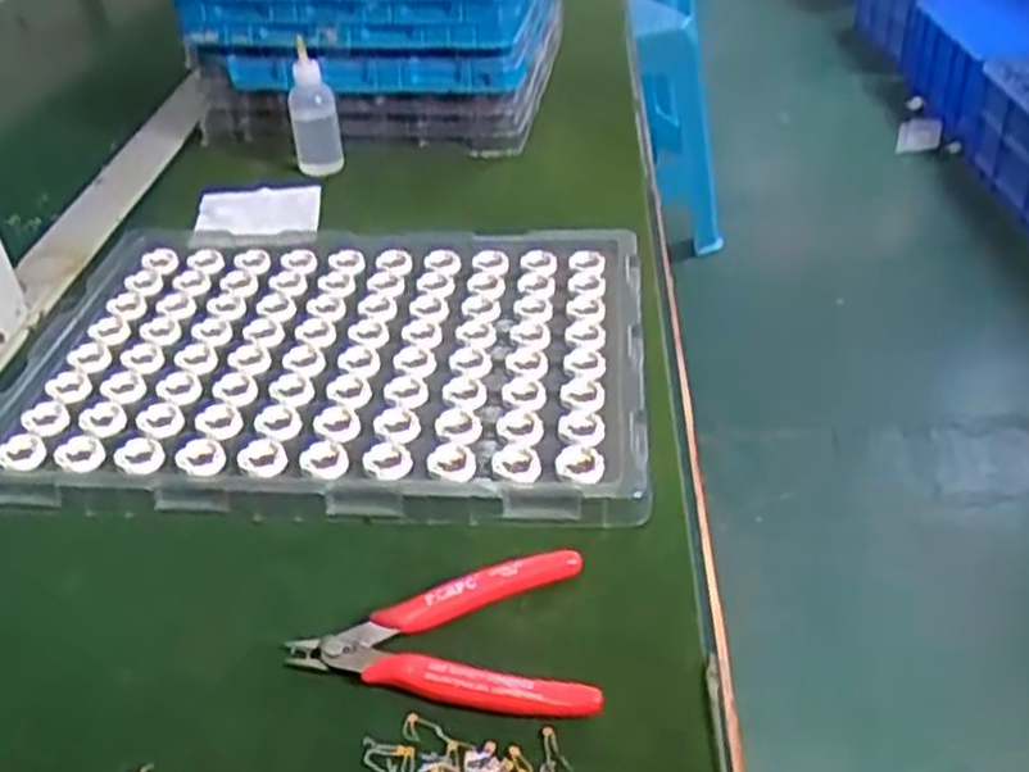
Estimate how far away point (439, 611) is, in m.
0.40
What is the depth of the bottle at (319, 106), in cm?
76.5
